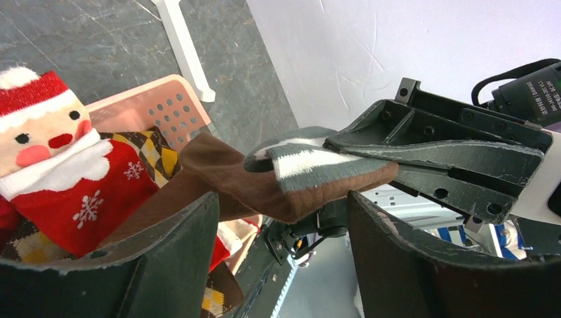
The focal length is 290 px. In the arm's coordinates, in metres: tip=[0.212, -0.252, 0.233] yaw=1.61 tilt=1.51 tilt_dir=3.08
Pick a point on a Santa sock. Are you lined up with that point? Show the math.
Santa sock: at (60, 152)
Where the gripper would land, going straight down: (281, 195)
Error right in the picture ≈ -0.062 m
Error up in the picture ≈ 0.042 m
Picture right, in the arm's axes = (cos(yaw), sin(yaw)) = (cos(1.61), sin(1.61)) = (-0.039, 0.999)
Picture up, in the arm's axes = (-sin(yaw), cos(yaw)) = (-0.999, -0.039)
Move = error right * picture right + error up * picture up = -0.062 * (-0.039, 0.999) + 0.042 * (-0.999, -0.039) = (-0.040, -0.064) m
Goal = tip + move = (0.212, -0.252) + (-0.040, -0.064) = (0.172, -0.316) m
Distance to move = sqrt((-0.040)^2 + (-0.064)^2) = 0.075 m
Lined up (within 0.02 m)? 0.075 >= 0.02, so no
